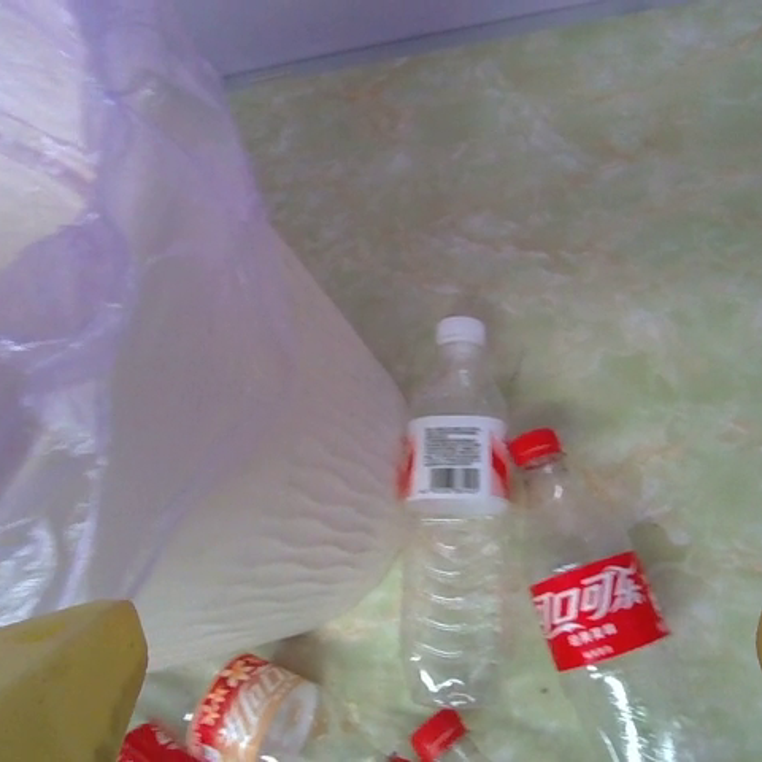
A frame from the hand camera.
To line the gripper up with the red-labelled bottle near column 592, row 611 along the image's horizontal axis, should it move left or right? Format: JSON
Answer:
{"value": "right"}
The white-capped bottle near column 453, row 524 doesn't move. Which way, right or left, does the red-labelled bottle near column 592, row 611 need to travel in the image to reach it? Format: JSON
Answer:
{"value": "left"}
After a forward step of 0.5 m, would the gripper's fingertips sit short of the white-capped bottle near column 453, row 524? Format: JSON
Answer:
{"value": false}
